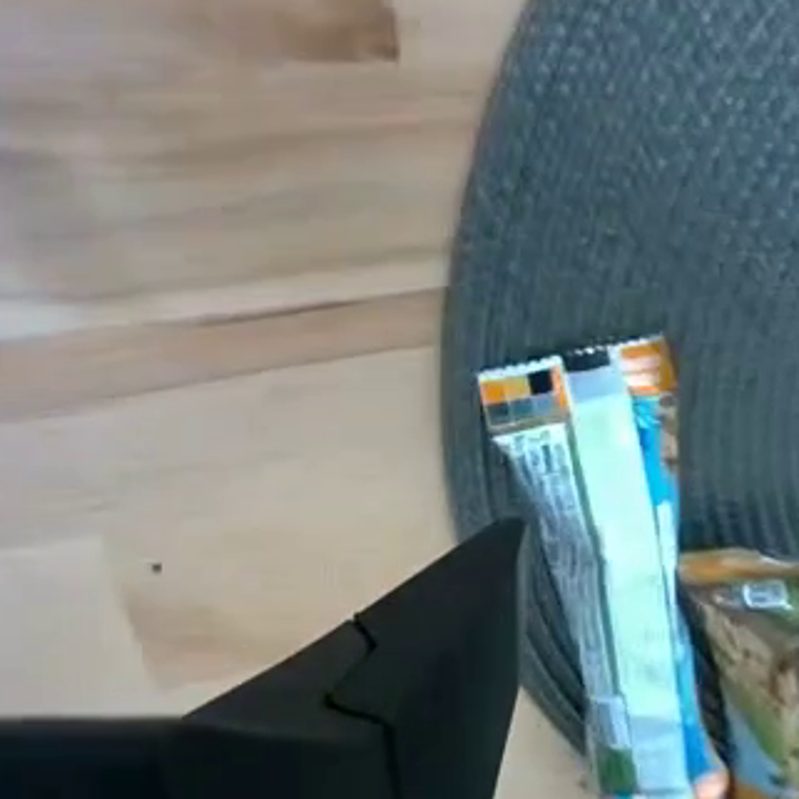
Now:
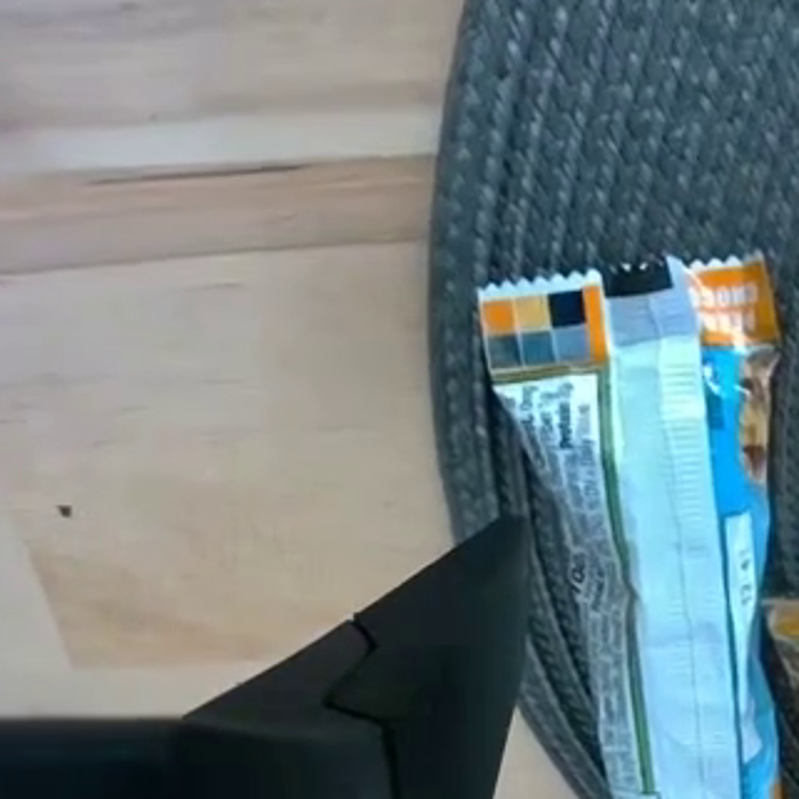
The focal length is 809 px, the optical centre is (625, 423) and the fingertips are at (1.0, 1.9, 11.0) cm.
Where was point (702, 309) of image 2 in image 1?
[626, 373]
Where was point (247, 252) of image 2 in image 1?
[308, 363]
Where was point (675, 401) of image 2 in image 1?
[618, 435]
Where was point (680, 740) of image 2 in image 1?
[637, 656]
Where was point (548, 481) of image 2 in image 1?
[536, 496]
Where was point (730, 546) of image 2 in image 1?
[660, 523]
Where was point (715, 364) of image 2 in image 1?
[640, 408]
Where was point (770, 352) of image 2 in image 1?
[671, 396]
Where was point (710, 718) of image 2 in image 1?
[655, 638]
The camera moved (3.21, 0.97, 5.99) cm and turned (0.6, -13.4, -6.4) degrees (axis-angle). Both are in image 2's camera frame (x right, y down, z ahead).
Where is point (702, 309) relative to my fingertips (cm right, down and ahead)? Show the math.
Same point in image 1: (626, 373)
Lens distortion: small
With the camera's turn undone = (626, 373) rotated by (-0.6, 13.4, 6.4) degrees = (824, 391)
Shift in x = 824 - 702 = 122 px
Pixels from centre = 824 - 625 = 199 px
Depth = (focal length × move right - pixels from centre × move ahead) / shift = (809 × 3.21 - 199 × 5.99) / 122 = (2596.89 - 1192.01) / 122 = 1404.88 / 122 = 11.5 cm
Right of the camera = (x - centre x) × depth / focal length = (702 - 625) × 11.5 / 809 = 1.1 cm
Down from the camera = (y - centre y) × depth / focal length = (309 - 423) × 11.5 / 809 = -1.6 cm
Offset = (right, down, depth) - fingertips = (1.1, -1.6, 11.5) - (1.0, 1.9, 11.0) = (0.1, -3.5, 0.5) cm
Between the fingers? no
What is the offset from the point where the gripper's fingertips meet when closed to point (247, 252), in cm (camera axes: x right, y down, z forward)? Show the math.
Same point in image 1: (308, 363)
Lens distortion: small
With the camera's turn undone = (308, 363) rotated by (-0.6, 13.4, 6.4) degrees = (519, 352)
Shift in x = 519 - 247 = 272 px
Pixels from centre = 519 - 625 = -106 px
Depth = (focal length × move right - pixels from centre × move ahead) / shift = (809 × 3.21 - (-106) × 5.99) / 272 = (2596.89 - (-634.94)) / 272 = 3231.83 / 272 = 11.9 cm
Right of the camera = (x - centre x) × depth / focal length = (247 - 625) × 11.9 / 809 = -5.6 cm
Down from the camera = (y - centre y) × depth / focal length = (252 - 423) × 11.9 / 809 = -2.5 cm
Offset = (right, down, depth) - fingertips = (-5.6, -2.5, 11.9) - (1.0, 1.9, 11.0) = (-6.6, -4.4, 0.9) cm
Between the fingers? no
